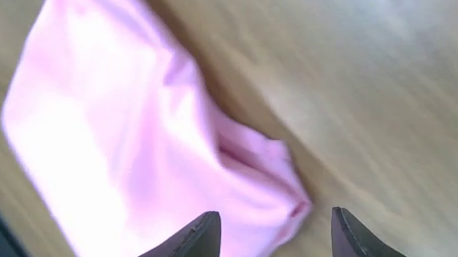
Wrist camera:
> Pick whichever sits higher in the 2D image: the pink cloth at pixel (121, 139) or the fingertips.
The pink cloth at pixel (121, 139) is higher in the 2D image.
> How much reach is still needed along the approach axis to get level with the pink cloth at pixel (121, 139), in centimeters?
12.1 cm ahead.
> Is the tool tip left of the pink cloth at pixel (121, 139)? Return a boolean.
false
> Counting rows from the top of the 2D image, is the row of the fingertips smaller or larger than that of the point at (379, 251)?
The row number is smaller for the fingertips.
